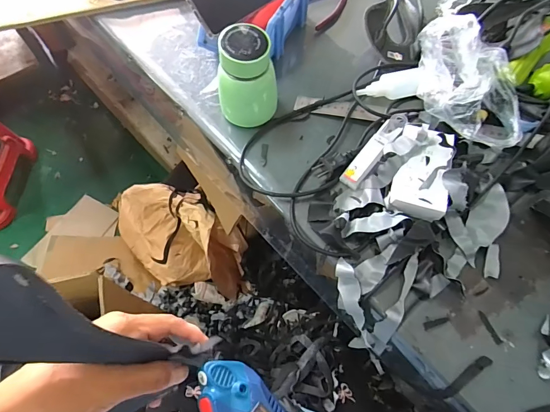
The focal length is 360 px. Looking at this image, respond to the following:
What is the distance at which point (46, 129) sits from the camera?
158.0 centimetres

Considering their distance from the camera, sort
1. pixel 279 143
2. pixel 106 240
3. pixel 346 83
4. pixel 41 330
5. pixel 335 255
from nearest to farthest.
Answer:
pixel 41 330 < pixel 335 255 < pixel 279 143 < pixel 346 83 < pixel 106 240

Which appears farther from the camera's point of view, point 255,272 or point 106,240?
point 106,240

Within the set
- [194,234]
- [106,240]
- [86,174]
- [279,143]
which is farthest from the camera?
[86,174]

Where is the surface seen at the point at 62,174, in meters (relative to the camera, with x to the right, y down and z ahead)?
(-0.875, -0.129, 1.463)

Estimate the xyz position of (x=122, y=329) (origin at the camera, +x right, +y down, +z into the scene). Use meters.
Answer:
(-0.105, 0.085, 0.246)

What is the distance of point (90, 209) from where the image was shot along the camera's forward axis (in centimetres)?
138.2

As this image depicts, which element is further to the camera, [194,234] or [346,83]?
[194,234]

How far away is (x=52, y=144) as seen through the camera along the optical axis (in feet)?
5.075

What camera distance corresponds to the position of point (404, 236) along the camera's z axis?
1.421 feet

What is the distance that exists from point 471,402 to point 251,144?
40.5 cm

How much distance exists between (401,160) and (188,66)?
363 millimetres

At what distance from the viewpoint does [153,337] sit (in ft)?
0.860

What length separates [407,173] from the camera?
46.0 centimetres

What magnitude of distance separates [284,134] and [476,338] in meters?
0.350

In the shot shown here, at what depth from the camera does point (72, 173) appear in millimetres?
1468

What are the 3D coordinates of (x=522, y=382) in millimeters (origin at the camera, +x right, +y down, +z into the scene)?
(267, 191, 392)

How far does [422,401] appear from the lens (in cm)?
46.8

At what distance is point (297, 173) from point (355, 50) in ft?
0.843

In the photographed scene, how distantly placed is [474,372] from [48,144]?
1727 mm

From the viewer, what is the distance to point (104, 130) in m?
1.565

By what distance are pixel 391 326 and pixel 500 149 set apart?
288 millimetres
